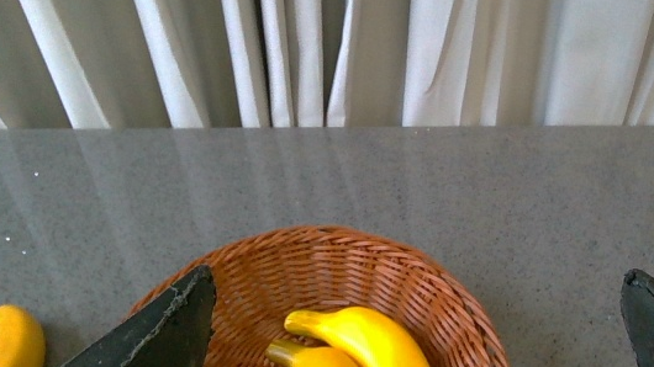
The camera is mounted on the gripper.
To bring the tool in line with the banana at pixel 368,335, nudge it left.
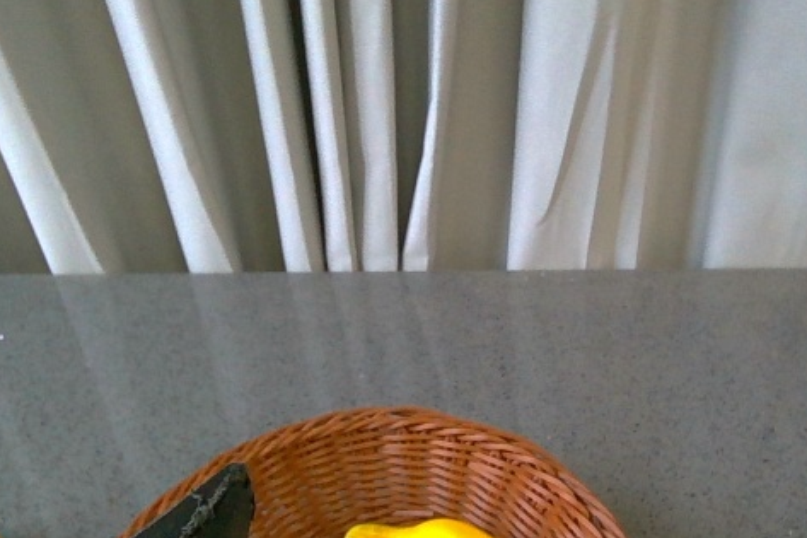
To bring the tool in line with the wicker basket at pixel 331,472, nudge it left.
